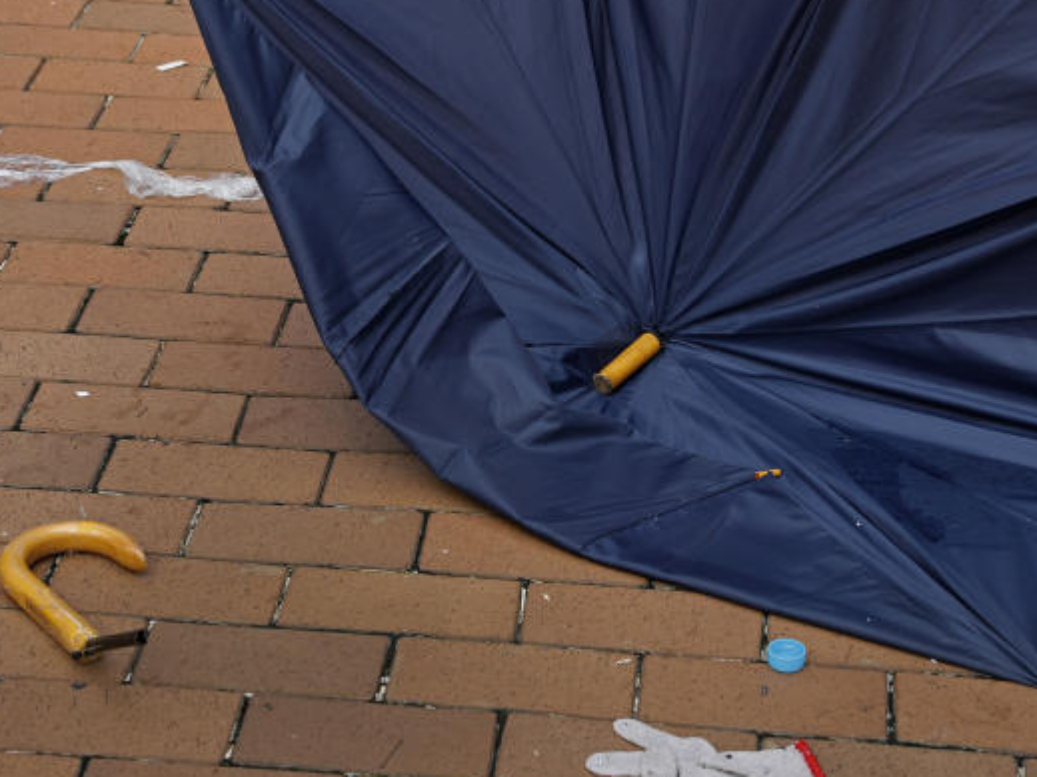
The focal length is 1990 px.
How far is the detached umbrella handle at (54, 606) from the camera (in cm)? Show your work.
Edges: (0, 569), (147, 569)
Physical size ≈ 23.7 cm
Apparent size = 147 - 0 = 147 px
Depth = focal length × physical size / apparent size = 1990 × 23.7 / 147 = 320.8 cm
